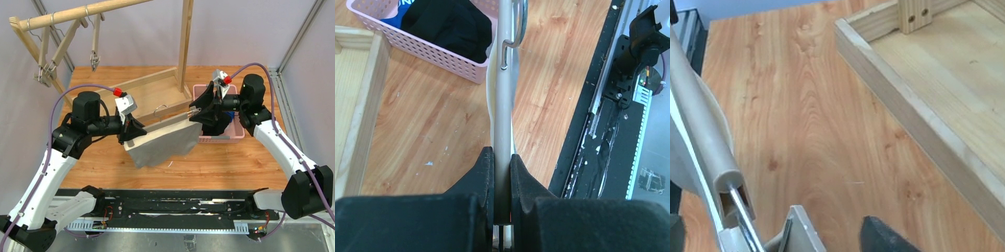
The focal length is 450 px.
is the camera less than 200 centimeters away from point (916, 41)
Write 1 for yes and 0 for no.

1

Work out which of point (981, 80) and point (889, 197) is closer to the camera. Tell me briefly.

Closer: point (889, 197)

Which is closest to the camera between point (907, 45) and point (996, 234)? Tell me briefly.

It's point (996, 234).

